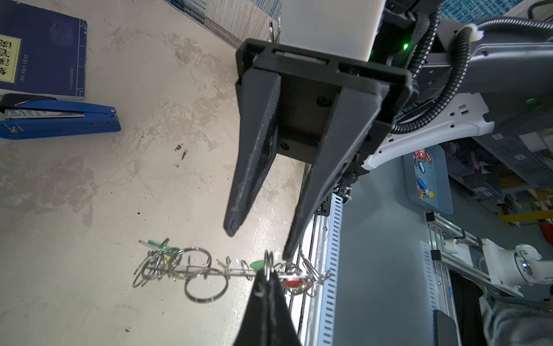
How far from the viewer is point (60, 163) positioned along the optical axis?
0.324 meters

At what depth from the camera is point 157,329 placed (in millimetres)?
304

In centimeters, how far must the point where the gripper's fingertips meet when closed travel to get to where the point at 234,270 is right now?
32.2

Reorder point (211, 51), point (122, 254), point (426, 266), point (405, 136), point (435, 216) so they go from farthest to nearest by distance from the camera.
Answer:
point (435, 216) > point (426, 266) > point (211, 51) > point (405, 136) > point (122, 254)

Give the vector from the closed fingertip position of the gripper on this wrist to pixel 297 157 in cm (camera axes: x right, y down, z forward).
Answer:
(2.5, -5.8, 5.4)

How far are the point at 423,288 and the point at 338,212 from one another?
344 millimetres

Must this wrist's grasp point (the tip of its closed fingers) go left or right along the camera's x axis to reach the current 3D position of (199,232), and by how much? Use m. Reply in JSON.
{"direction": "left", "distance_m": 0.126}

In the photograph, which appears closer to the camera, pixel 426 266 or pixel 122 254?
pixel 122 254

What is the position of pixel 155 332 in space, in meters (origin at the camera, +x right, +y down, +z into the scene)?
(-0.171, 0.241, 0.302)

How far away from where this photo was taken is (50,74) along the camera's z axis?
35.2cm

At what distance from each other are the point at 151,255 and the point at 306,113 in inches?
13.86

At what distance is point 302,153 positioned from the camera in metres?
0.142

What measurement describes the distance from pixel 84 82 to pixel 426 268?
3.280ft

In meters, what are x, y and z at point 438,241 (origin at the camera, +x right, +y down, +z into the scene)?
(0.613, 0.245, 0.682)

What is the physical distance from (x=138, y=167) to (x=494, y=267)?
3.834 feet

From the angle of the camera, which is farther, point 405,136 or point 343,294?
point 343,294

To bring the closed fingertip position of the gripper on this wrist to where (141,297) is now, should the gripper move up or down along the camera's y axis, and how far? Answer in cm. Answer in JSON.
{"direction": "down", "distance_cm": 14.4}

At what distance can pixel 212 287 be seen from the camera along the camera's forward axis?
35.4cm

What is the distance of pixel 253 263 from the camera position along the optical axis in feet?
1.306

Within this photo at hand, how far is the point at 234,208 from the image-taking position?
87mm

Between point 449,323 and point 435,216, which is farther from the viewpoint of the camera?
point 435,216

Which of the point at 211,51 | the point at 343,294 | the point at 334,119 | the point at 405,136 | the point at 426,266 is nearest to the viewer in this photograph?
the point at 334,119

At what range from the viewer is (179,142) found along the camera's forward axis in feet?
1.383

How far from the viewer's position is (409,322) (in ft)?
1.675

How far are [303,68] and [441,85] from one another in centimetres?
18.0

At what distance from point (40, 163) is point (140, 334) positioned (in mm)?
300

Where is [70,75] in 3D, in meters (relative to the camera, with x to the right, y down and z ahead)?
(-0.372, -0.164, 0.369)
